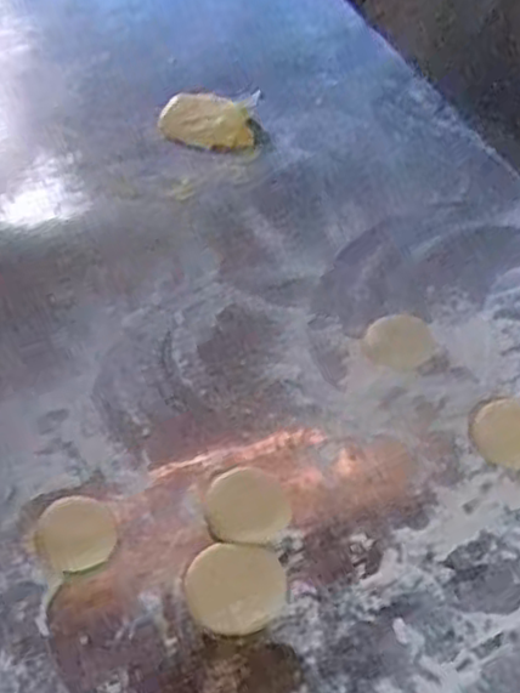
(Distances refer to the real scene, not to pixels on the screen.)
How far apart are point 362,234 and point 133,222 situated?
0.226 meters

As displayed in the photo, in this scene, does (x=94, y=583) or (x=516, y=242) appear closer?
(x=94, y=583)

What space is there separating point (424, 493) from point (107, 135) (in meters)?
0.544

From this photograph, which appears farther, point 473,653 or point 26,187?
point 26,187

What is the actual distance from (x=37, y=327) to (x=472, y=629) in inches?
17.41

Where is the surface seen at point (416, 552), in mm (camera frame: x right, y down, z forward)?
(108, 143, 575)

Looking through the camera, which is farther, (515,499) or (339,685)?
(515,499)

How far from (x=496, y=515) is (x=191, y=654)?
233 mm

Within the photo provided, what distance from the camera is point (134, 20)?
108.5 centimetres

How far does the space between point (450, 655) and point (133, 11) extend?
89.9cm

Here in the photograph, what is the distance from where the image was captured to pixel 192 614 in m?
0.550

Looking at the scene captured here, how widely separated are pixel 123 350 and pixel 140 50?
490mm

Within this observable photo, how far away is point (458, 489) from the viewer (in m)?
0.606

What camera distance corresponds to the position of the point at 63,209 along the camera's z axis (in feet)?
2.770

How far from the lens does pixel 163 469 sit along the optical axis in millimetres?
626

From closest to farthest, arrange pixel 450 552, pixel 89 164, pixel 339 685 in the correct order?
pixel 339 685 < pixel 450 552 < pixel 89 164

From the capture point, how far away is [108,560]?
57.5cm

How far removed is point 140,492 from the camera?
0.613m

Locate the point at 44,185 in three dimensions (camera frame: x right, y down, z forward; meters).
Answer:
(-0.221, -0.166, 0.858)

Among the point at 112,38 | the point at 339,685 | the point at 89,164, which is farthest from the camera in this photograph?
the point at 112,38

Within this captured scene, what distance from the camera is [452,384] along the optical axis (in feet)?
2.200

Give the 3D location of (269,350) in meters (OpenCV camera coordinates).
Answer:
(0.008, 0.003, 0.705)

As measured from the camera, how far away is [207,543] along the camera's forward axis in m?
0.583
